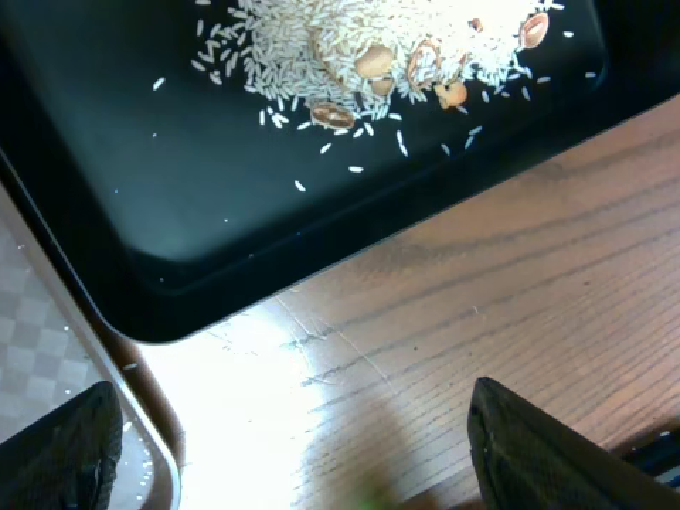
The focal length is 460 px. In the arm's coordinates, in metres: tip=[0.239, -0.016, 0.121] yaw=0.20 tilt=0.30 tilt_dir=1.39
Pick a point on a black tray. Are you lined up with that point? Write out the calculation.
Black tray: at (179, 227)
Spot straight below the gripper: (260, 301)
Offset right in the image: about -0.035 m
Offset up in the image: about 0.027 m
Image right, in the arm's axes = (cos(yaw), sin(yaw)) = (cos(0.20), sin(0.20)) = (0.980, 0.199)
Image up, in the arm's axes = (-sin(yaw), cos(yaw)) = (-0.199, 0.980)
Move = offset right * image right + offset up * image up = -0.035 * (0.980, 0.199) + 0.027 * (-0.199, 0.980) = (-0.040, 0.019) m
Goal = tip + move = (0.239, -0.016) + (-0.040, 0.019) = (0.199, 0.003) m
Length of the move = sqrt((-0.040)^2 + 0.019^2) = 0.044 m
Lined up (within 0.02 m)? 0.044 >= 0.02, so no
